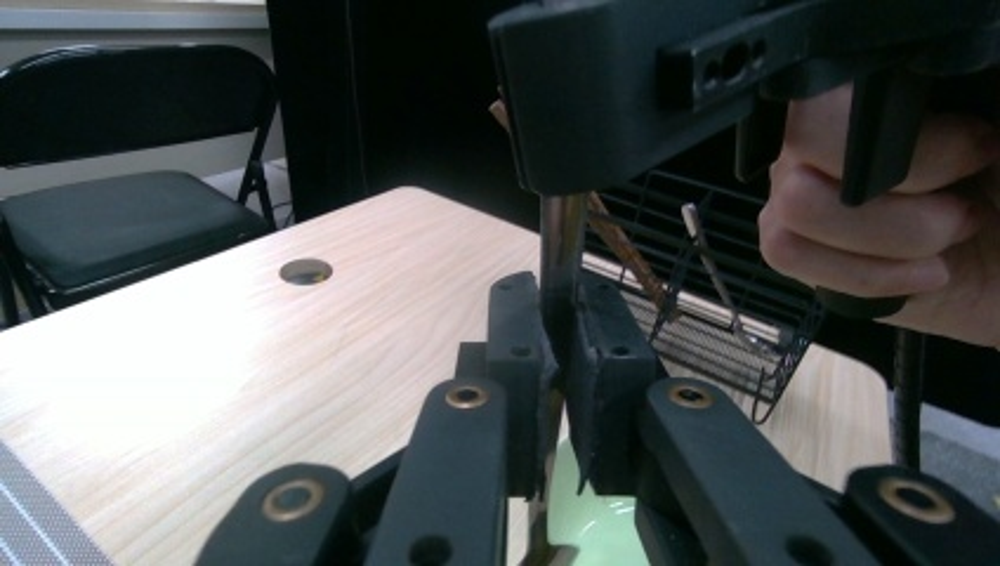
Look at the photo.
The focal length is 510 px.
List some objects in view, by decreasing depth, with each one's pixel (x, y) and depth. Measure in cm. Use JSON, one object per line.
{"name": "black folding chair", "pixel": [62, 246], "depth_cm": 86.4}
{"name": "green plate", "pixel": [590, 529], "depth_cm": 26.7}

